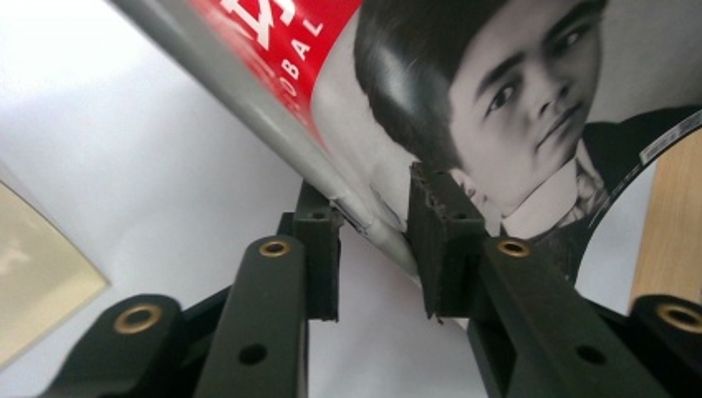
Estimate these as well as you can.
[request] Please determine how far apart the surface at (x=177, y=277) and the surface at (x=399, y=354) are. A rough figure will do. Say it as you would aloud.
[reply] Twelve centimetres
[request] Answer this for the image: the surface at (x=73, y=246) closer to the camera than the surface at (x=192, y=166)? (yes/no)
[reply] Yes
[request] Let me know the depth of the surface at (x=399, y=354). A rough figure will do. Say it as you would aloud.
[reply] Nineteen centimetres
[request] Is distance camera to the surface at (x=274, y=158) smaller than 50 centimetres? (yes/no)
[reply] Yes
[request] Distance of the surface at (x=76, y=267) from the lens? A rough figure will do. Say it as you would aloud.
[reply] Eighteen centimetres
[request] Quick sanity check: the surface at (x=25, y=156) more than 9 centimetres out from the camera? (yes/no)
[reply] Yes
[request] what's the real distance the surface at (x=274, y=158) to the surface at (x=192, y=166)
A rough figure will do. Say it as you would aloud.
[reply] Five centimetres
